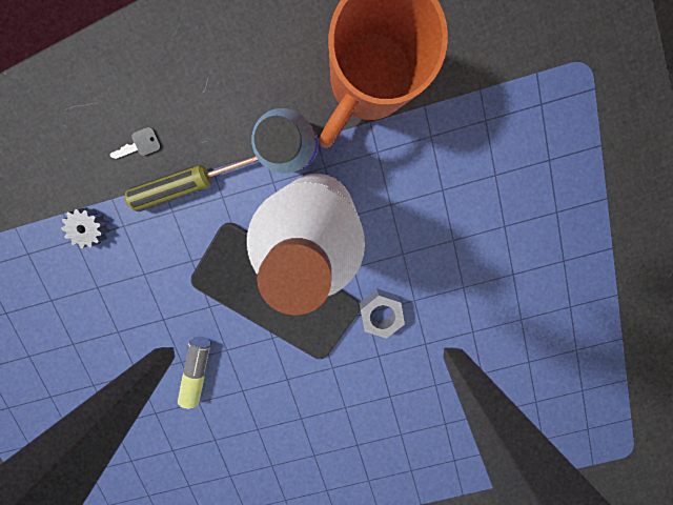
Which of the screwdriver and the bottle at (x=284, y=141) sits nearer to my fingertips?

The bottle.

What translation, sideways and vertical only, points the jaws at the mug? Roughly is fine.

Right 44 mm, up 124 mm.

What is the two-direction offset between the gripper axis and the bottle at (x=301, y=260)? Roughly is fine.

Left 6 mm, up 14 mm.

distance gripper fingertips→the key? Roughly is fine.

307 mm.

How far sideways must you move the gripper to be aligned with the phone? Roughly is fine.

Left 85 mm.

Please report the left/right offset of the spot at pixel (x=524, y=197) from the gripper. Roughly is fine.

Right 179 mm.

